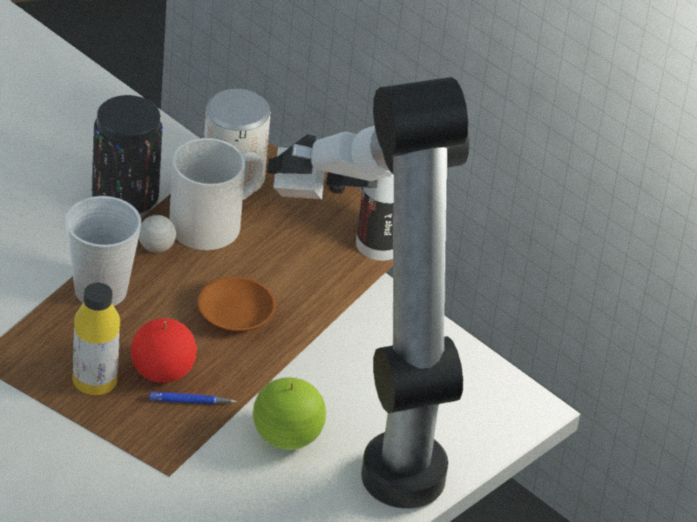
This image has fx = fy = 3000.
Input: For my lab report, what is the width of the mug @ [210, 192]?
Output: about 0.08m
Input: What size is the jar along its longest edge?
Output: about 0.12m
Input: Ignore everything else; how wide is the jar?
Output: about 0.08m
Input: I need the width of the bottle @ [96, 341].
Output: about 0.05m
